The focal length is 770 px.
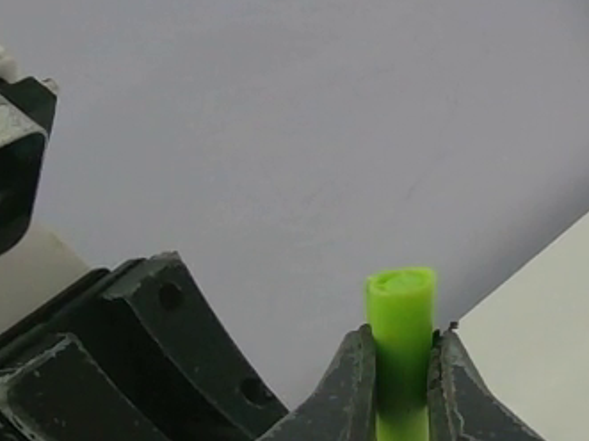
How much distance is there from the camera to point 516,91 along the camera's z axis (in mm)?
851

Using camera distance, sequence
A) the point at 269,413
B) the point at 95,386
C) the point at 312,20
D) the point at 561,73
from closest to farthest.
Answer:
the point at 95,386
the point at 269,413
the point at 312,20
the point at 561,73

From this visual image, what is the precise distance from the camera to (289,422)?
0.097 meters

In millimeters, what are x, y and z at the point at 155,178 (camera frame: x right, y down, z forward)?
(-132, -40, 789)

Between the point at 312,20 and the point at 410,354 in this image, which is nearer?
the point at 410,354

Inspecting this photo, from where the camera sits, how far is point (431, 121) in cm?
83.6

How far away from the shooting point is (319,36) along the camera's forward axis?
79.9cm

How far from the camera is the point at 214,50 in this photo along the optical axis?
0.782 m

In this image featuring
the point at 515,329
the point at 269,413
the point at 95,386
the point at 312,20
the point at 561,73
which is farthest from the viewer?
the point at 561,73

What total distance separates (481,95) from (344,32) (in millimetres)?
169

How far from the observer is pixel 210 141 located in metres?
0.793

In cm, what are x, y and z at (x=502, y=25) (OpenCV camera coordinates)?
(23.1, -21.6, 83.7)

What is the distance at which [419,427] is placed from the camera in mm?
138

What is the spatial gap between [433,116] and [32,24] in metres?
0.400

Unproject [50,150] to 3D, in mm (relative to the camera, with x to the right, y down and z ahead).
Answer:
(-223, -65, 767)

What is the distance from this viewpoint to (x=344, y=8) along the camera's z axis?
79.9cm

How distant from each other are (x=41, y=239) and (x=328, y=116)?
0.623 metres

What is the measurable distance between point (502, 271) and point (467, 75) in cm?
23.0

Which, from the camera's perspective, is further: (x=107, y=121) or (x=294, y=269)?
(x=294, y=269)

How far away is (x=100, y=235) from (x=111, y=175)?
0.060m

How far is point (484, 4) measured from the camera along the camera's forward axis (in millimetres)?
828

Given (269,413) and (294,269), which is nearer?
(269,413)

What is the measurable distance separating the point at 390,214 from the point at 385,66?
15.8cm
